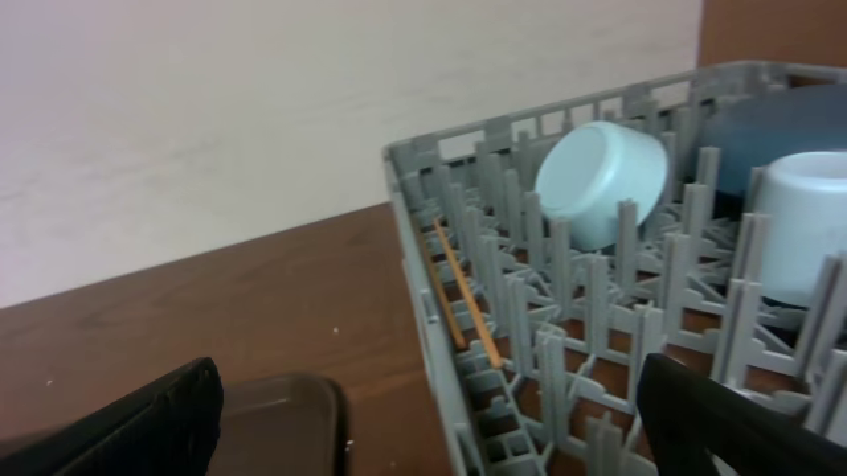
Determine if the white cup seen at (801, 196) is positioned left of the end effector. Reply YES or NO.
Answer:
NO
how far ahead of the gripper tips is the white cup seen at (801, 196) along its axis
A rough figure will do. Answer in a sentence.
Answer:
Projected onto the approach axis, the distance from the fingertips to the white cup seen at (801, 196) comes to 0.18 metres.
